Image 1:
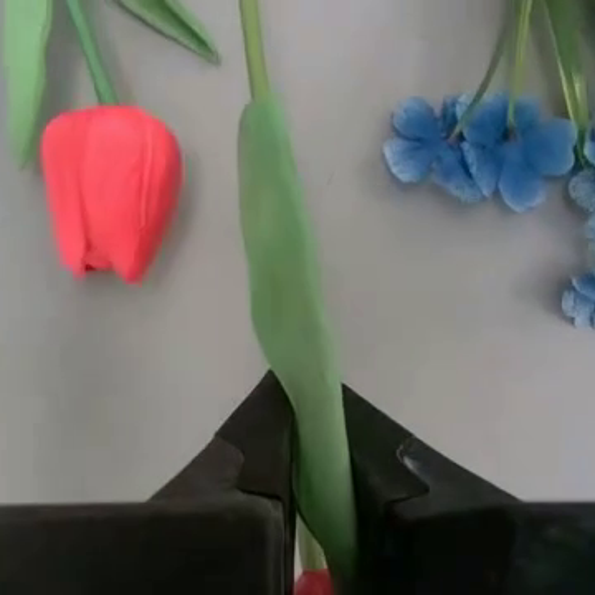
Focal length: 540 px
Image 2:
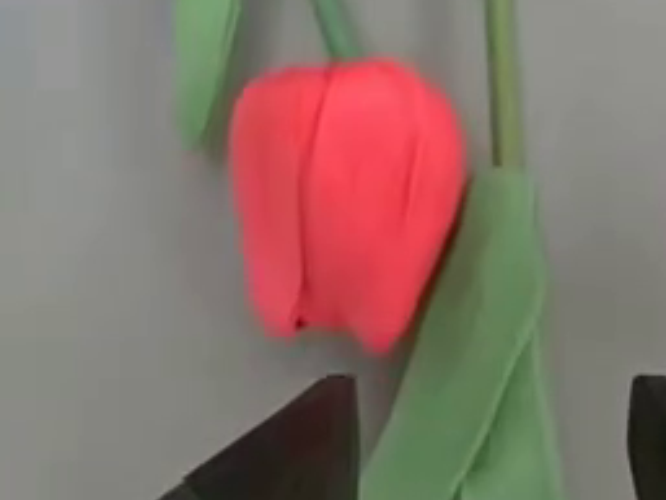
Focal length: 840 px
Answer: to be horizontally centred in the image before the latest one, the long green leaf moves right.
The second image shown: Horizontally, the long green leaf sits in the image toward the right.
